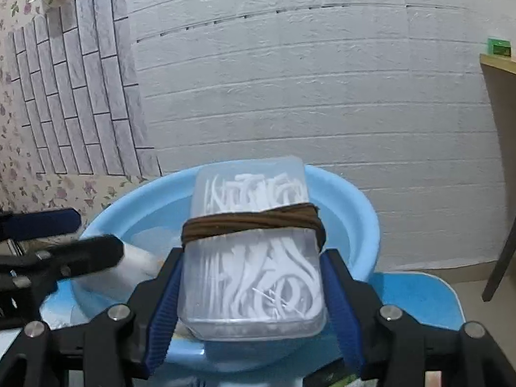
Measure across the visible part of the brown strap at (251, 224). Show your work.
Actual span ≈ 5.5 cm
Edge pixels: (185, 223), (324, 227)
Span in the image = sqrt((324 - 185)^2 + (227 - 223)^2) = 139 px
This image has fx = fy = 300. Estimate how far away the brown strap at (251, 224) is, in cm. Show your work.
Depth = focal length * actual span / span in the image = 300 * 5.5 / 139 = 11.9 cm
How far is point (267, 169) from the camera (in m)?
0.14
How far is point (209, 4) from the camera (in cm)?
62.3
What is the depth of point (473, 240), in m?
0.74
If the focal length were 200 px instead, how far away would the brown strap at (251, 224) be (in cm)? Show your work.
Depth = focal length * actual span / span in the image = 200 * 5.5 / 139 = 7.9 cm
